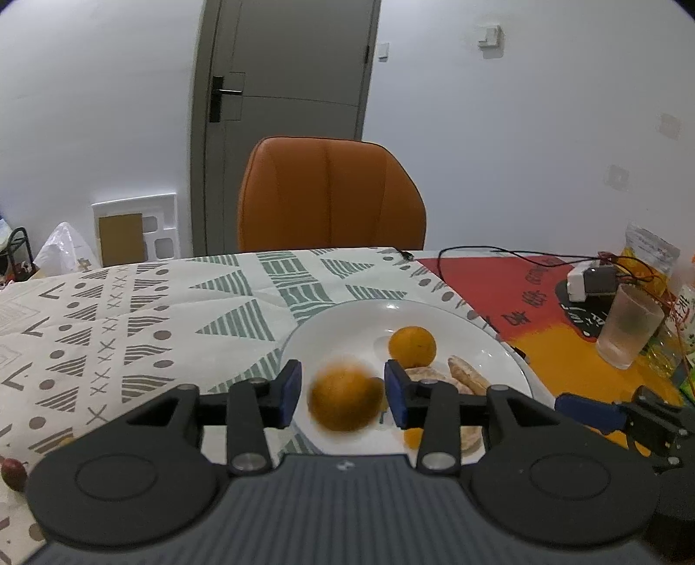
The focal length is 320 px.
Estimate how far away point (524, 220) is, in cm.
83.1
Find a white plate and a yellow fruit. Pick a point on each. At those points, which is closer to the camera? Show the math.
White plate: at (358, 328), depth ≈ 30.4 cm
Yellow fruit: at (411, 346), depth ≈ 27.2 cm
Depths: 27.2 < 30.4
Answer: yellow fruit
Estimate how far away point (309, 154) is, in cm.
70.9
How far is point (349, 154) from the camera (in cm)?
75.9
